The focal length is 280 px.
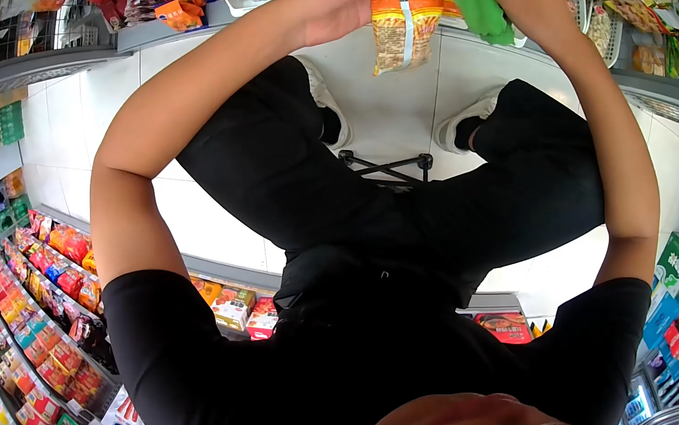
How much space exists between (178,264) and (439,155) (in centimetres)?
68.4

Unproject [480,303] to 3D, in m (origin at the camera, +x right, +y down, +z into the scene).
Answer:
(0.514, 0.339, 0.887)

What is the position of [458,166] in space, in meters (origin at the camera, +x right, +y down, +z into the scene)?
(0.326, -0.123, 0.700)

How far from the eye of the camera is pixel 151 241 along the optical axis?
203mm

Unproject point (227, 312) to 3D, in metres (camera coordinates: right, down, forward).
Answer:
(-0.364, 0.330, 0.814)

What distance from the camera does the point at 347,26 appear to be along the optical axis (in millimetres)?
226

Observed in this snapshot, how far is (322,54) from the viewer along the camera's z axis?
0.638 meters

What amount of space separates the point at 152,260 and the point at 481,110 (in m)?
0.685

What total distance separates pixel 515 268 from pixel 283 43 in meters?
1.110

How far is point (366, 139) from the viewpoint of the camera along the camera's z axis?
775 millimetres

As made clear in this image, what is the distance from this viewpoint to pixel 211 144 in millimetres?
270

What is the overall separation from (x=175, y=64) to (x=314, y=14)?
0.134 meters

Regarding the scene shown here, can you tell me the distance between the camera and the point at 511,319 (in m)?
0.784

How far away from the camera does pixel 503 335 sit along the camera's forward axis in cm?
73.7

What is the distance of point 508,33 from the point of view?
0.181 m

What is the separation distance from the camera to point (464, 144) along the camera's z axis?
1.911 feet
